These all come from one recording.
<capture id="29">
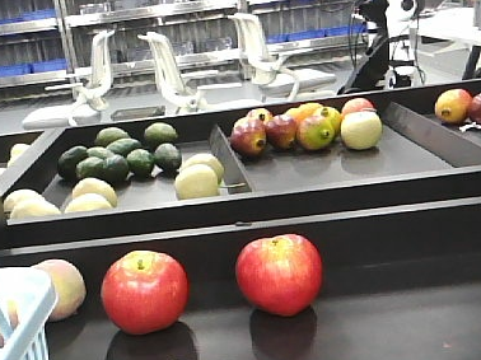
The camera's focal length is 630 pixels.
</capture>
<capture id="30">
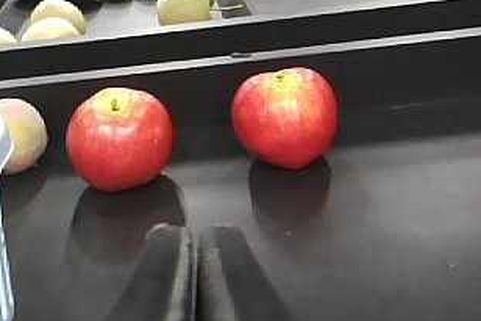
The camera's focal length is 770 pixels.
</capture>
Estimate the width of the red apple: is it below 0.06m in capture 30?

no

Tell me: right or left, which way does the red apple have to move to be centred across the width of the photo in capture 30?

right

